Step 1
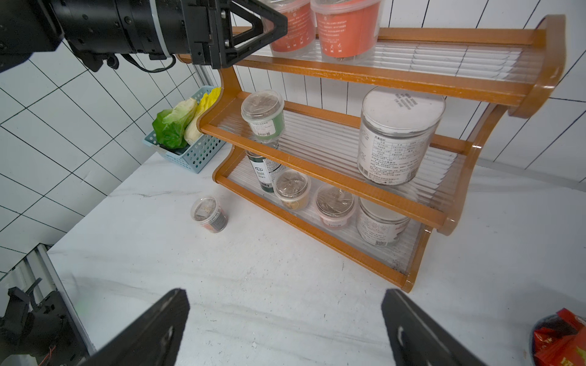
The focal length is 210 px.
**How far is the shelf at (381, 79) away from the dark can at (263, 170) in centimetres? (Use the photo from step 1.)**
The distance is about 29.0 cm.

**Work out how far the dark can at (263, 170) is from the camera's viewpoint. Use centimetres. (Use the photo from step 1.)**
Around 44.7 cm.

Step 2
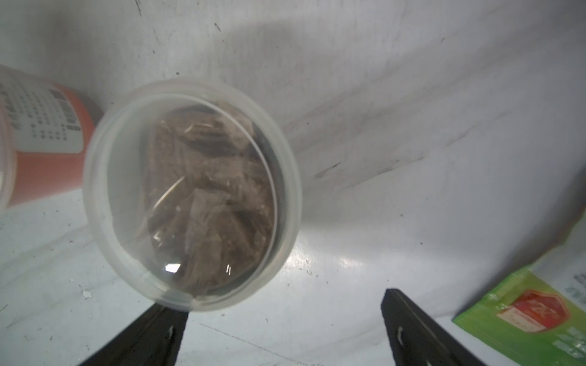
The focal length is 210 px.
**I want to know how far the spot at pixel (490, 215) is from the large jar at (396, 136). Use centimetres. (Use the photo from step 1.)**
Straight line: 33.2 cm.

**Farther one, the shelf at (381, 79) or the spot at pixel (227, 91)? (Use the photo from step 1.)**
The more distant is the spot at pixel (227, 91).

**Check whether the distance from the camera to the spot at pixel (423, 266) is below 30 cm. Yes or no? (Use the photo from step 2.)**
Yes

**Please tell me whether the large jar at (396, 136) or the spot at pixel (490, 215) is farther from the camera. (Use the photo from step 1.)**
The spot at pixel (490, 215), I'd say.

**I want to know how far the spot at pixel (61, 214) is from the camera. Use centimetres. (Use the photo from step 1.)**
61.7 cm or so.

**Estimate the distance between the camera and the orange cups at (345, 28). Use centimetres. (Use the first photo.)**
Estimated at 20.7 cm.

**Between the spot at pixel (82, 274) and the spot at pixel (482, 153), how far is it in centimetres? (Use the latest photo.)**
27.8 cm or so.

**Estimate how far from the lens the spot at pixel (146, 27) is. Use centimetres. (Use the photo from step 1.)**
I'd estimate 19.4 cm.

